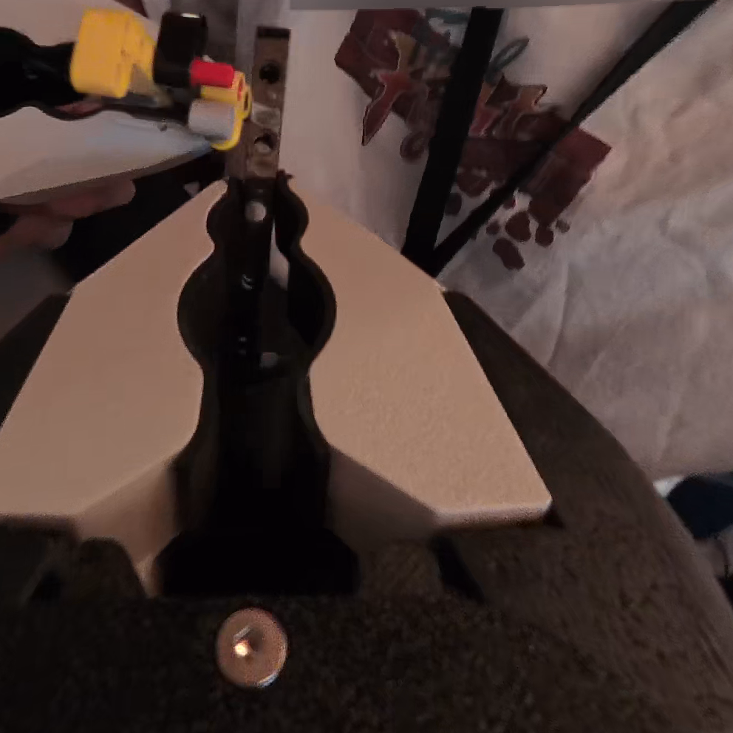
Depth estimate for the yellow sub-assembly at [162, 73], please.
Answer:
0.10 m.
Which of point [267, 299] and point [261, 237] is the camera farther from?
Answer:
Point [267, 299].
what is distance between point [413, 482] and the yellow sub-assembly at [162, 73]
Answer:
0.09 m.
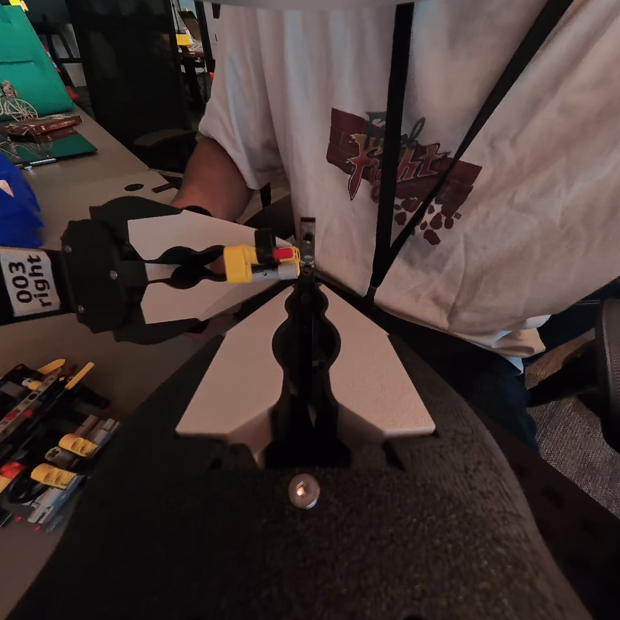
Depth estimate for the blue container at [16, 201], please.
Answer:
0.34 m.
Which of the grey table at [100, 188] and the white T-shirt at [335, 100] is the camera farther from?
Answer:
The grey table.
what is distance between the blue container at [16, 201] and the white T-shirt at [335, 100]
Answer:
0.42 m.
